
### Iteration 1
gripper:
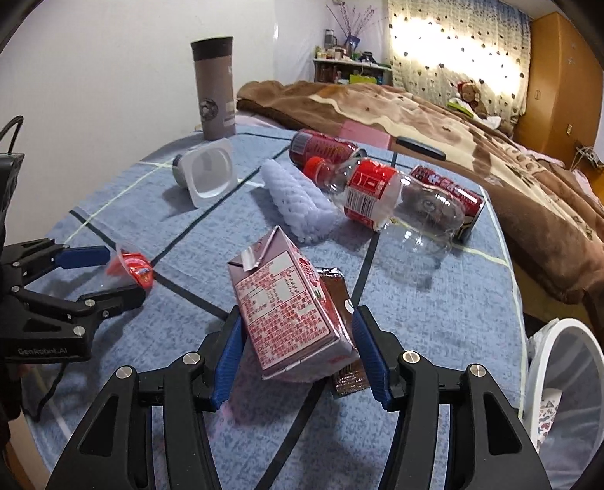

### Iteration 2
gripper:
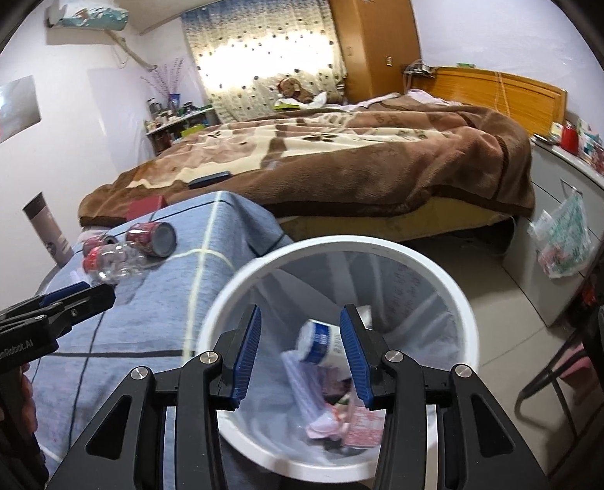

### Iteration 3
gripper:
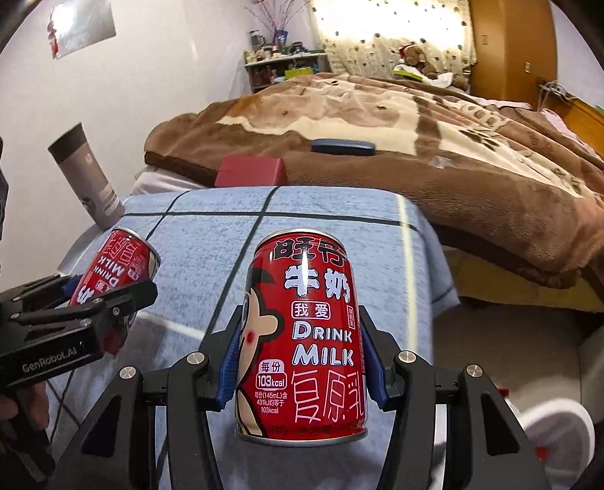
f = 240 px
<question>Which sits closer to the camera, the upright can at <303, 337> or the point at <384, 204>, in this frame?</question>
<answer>The upright can at <303, 337>.</answer>
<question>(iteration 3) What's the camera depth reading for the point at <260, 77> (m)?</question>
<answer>1.854 m.</answer>
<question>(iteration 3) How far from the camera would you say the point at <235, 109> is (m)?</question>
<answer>0.688 m.</answer>
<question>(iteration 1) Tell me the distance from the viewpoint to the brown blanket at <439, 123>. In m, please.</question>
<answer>0.748 m.</answer>
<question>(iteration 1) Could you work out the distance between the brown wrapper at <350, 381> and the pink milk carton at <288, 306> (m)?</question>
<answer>0.066 m.</answer>
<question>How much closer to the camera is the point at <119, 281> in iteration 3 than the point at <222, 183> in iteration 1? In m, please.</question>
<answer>0.132 m.</answer>
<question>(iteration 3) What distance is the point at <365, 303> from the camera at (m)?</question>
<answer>0.180 m.</answer>
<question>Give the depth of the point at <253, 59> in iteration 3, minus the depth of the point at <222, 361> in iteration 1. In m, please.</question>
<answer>1.616 m.</answer>
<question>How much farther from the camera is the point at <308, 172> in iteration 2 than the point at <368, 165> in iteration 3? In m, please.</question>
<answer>0.148 m.</answer>
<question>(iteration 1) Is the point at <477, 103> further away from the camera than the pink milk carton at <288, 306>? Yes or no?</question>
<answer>Yes.</answer>
